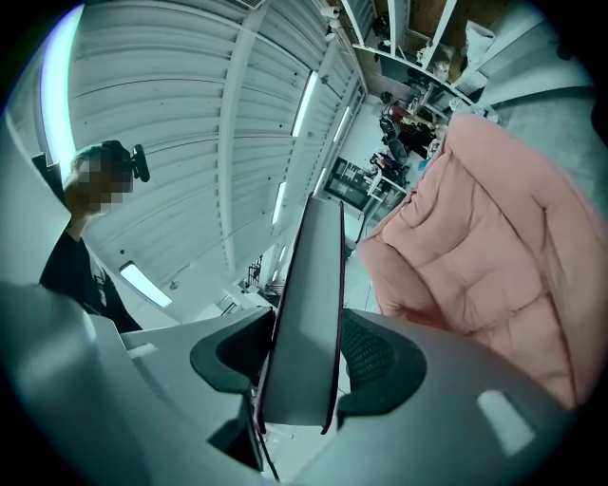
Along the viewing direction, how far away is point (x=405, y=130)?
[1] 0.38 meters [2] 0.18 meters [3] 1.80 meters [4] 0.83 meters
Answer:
3
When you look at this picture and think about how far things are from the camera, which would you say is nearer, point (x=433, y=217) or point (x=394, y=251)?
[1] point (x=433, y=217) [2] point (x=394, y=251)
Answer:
1
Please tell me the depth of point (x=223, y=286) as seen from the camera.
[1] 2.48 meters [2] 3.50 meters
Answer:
2
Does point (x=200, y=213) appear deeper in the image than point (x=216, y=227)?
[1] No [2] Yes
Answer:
1
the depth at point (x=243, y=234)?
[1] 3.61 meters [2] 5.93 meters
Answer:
1
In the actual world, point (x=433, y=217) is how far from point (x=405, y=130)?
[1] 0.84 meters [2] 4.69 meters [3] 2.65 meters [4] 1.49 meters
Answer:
3
